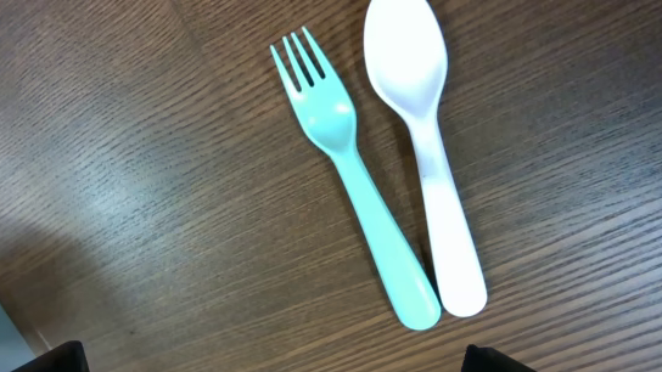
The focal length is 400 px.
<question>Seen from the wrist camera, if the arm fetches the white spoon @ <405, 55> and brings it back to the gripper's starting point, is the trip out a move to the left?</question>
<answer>no</answer>
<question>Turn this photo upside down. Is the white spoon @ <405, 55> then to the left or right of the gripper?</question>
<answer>left</answer>
